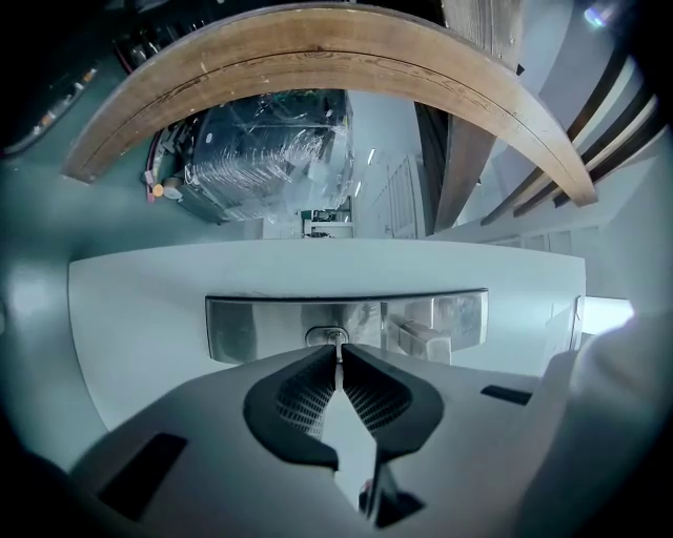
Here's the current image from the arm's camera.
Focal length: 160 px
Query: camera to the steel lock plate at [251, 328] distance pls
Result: 0.143 m
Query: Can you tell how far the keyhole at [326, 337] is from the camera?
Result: 0.147 m
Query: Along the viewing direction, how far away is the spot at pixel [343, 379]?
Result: 0.102 m
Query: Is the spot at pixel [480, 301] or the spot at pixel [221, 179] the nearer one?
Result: the spot at pixel [480, 301]
